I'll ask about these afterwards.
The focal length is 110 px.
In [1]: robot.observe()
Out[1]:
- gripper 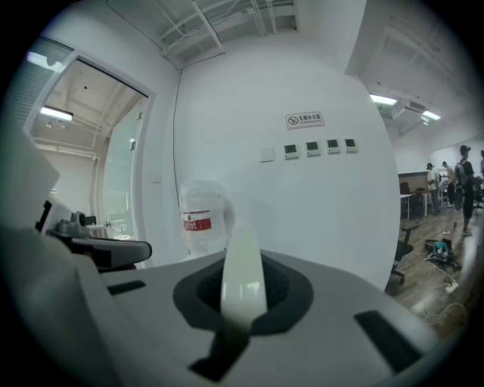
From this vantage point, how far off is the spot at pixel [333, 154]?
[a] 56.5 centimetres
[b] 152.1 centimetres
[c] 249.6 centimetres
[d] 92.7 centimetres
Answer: a
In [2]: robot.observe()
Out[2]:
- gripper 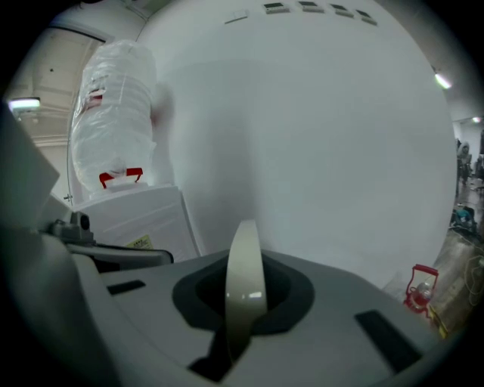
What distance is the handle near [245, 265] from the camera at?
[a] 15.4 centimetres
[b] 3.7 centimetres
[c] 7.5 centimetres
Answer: c
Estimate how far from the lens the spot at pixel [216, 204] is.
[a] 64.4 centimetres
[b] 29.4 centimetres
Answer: b
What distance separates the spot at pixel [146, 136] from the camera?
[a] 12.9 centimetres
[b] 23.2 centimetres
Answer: b
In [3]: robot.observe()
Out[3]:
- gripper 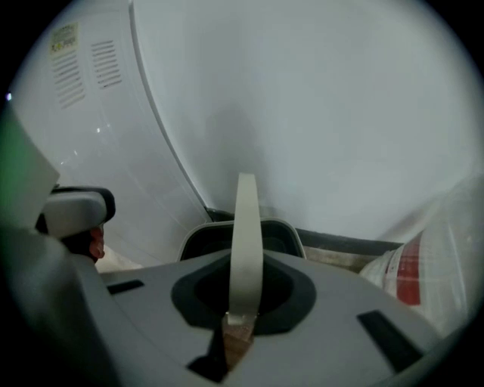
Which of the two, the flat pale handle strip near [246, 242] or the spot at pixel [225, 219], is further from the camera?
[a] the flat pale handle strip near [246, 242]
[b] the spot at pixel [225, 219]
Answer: b
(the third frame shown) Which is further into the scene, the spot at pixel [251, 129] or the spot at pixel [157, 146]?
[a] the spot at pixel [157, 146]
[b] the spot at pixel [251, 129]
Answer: a
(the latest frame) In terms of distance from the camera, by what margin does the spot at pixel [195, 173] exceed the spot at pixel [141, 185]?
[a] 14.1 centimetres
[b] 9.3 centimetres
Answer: b
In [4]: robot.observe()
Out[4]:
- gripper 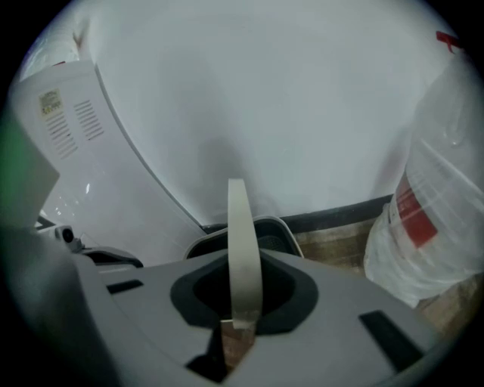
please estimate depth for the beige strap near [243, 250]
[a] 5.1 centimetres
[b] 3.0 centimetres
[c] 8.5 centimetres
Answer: c
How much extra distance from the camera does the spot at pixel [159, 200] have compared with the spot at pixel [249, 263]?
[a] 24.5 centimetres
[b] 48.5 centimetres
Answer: a
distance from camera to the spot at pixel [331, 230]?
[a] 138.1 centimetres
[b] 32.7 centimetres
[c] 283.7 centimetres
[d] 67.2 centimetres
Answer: b
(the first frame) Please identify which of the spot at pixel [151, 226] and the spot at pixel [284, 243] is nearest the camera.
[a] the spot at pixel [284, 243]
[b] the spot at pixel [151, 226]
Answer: a
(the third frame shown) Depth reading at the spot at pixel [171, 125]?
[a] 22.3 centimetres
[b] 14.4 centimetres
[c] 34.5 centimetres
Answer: a
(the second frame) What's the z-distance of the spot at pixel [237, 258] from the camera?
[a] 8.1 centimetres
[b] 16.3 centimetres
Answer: a
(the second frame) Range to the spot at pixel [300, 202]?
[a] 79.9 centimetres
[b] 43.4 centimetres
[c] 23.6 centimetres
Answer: c
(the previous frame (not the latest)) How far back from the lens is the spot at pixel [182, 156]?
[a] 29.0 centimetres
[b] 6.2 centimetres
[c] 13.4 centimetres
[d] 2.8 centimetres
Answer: a
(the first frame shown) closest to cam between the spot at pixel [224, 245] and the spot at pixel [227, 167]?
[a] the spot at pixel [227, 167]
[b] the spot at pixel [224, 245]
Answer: b
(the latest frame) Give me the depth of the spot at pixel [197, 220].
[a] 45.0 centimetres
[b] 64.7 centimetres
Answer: a
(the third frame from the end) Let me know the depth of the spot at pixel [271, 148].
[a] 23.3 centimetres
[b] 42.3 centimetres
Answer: a
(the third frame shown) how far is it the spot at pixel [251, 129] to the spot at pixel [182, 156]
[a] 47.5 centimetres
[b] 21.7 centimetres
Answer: b
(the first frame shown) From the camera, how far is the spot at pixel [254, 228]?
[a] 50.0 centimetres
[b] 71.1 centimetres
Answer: b
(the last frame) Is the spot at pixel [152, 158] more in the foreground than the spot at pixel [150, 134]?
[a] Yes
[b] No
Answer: b
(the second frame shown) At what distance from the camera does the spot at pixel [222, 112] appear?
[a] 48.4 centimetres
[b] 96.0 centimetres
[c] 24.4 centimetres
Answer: c
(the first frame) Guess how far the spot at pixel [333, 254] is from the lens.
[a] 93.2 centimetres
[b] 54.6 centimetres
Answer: b
